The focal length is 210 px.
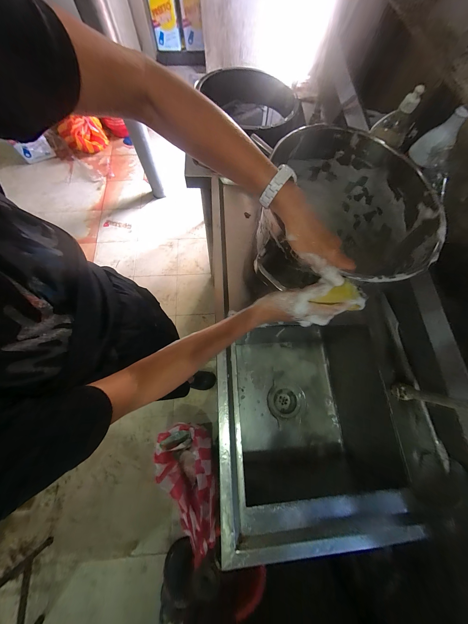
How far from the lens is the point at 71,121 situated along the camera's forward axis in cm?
155.1

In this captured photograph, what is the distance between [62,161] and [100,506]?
243.4 centimetres

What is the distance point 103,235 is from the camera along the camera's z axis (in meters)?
1.55

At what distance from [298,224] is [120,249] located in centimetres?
161.5

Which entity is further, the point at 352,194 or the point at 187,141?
the point at 352,194

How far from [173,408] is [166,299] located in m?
0.69

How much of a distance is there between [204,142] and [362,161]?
34.8 centimetres

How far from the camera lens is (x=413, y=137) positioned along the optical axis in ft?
1.77

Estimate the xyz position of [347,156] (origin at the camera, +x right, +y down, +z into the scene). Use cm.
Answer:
(23.0, -31.5, 42.2)

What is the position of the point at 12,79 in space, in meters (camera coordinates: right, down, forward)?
(-0.176, -0.185, 0.166)

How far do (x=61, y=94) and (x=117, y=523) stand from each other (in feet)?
5.04

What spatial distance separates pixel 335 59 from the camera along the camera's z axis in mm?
757

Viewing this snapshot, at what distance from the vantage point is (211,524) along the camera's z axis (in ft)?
2.02

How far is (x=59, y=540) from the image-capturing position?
3.336 feet

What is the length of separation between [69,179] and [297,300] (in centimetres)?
227.5

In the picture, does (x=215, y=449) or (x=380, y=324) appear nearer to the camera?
(x=380, y=324)

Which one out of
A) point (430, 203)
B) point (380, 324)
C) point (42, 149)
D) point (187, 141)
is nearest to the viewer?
point (187, 141)

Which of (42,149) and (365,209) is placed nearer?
(365,209)

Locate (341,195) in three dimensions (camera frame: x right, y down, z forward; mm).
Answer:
(254, -277, 493)

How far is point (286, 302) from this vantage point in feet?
1.02

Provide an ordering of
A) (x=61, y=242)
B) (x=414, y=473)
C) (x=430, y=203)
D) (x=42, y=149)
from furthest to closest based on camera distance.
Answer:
(x=42, y=149) > (x=414, y=473) > (x=430, y=203) > (x=61, y=242)

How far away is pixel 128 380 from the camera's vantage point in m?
0.30

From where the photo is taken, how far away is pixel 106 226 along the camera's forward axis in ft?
5.11
